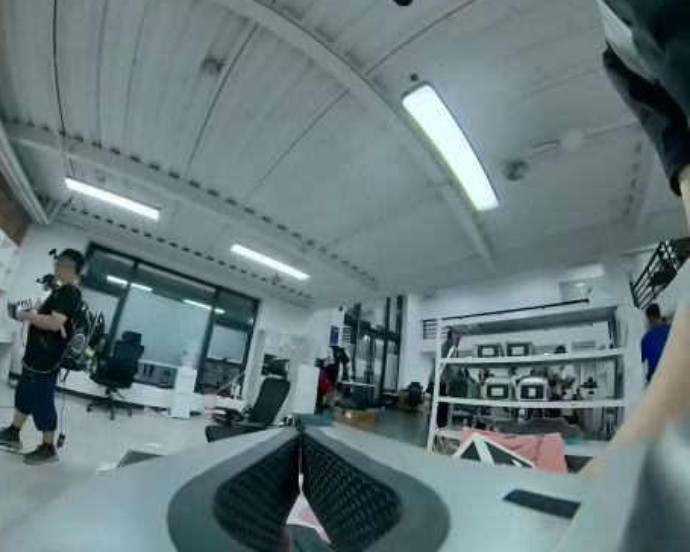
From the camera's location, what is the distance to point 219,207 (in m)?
2.420

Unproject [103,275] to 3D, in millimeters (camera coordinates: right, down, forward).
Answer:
(-4148, -189, 2681)

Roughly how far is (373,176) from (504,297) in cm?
542.4

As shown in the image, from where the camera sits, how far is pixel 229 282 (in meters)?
4.219

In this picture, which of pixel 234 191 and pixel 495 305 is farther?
pixel 495 305

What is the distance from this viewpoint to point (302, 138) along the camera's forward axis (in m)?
1.854

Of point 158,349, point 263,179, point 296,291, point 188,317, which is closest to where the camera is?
point 263,179

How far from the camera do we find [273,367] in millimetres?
2080

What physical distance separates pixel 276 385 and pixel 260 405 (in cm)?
29.4

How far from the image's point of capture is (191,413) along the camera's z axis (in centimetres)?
293.7

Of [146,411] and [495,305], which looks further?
[495,305]

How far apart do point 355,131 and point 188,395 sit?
428.2 centimetres

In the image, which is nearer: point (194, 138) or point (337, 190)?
point (194, 138)

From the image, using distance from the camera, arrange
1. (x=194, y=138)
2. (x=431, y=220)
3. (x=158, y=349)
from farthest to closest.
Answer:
(x=158, y=349)
(x=431, y=220)
(x=194, y=138)

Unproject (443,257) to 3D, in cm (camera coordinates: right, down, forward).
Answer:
(144.9, -29.7, 336.3)

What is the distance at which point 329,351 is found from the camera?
556.8cm

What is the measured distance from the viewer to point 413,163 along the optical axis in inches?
79.79

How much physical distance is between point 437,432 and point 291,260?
3.147 metres

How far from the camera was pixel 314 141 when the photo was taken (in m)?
1.888

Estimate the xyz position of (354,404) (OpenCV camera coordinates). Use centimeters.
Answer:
(25.1, 250.9, 410.0)

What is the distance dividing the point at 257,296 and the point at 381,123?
4.075 meters

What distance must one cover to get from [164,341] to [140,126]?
11.424 ft

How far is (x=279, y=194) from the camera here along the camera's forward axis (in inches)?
97.35
